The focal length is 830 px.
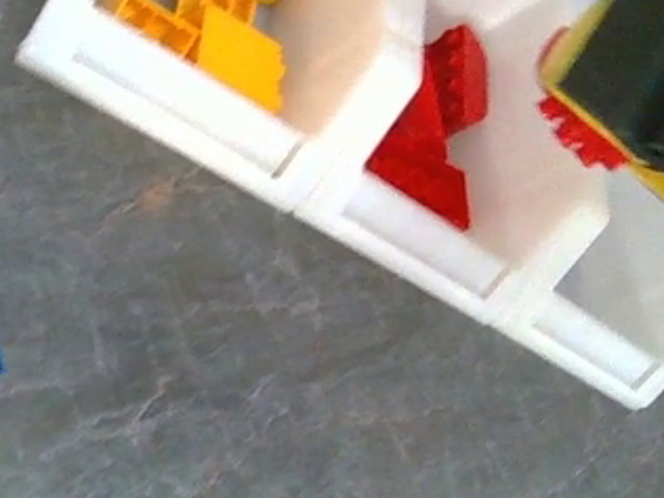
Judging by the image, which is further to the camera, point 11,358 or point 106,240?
point 106,240

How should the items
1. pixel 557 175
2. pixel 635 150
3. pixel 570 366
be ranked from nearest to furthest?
pixel 635 150, pixel 557 175, pixel 570 366

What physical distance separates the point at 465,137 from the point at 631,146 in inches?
6.75

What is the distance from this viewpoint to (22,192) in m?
0.27

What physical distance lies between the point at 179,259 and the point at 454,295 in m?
0.13

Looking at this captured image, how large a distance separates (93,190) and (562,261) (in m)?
0.21

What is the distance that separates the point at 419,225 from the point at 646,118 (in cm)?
10.2

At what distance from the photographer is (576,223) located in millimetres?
377

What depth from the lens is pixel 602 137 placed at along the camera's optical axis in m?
0.32

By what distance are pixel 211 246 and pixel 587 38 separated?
15.3 centimetres

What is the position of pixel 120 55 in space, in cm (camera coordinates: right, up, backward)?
(-7.1, 6.5, -27.1)

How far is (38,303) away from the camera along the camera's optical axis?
0.27 m

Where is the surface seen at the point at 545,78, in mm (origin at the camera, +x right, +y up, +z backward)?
(74, 60, -308)

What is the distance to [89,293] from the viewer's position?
279 millimetres

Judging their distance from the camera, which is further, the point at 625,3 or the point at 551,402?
the point at 551,402

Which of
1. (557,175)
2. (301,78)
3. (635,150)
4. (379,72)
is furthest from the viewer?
(557,175)

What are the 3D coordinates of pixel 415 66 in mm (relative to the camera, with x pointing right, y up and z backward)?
(30, 68, -316)

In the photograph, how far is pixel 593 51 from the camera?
0.30 metres

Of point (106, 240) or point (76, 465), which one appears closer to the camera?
point (76, 465)

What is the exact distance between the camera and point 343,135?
31.5 cm

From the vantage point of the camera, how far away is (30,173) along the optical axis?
0.911 feet

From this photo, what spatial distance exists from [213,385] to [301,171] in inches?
3.43

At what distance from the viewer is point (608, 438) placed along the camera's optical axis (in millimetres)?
483
